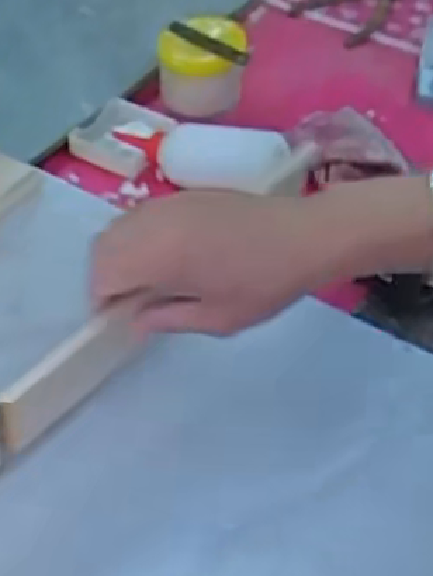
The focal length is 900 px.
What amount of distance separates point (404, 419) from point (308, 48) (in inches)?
19.06

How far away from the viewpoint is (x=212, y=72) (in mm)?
818

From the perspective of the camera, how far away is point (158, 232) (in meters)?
0.473

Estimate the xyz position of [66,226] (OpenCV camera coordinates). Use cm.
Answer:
(-11.8, -4.8, 69.9)

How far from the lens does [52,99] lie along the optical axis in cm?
93.6

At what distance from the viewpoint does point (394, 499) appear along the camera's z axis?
1.766 feet

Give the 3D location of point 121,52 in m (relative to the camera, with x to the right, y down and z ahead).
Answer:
(-0.101, -0.248, 0.955)

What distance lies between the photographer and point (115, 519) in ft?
1.664

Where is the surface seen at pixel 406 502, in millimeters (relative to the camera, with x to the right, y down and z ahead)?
(112, 127, 538)

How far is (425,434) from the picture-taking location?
1.868 ft

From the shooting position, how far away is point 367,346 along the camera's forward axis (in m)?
0.631

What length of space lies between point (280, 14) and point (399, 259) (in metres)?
0.591

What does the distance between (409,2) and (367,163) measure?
33.5cm

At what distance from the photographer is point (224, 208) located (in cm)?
47.3

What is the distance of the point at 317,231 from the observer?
1.533 ft
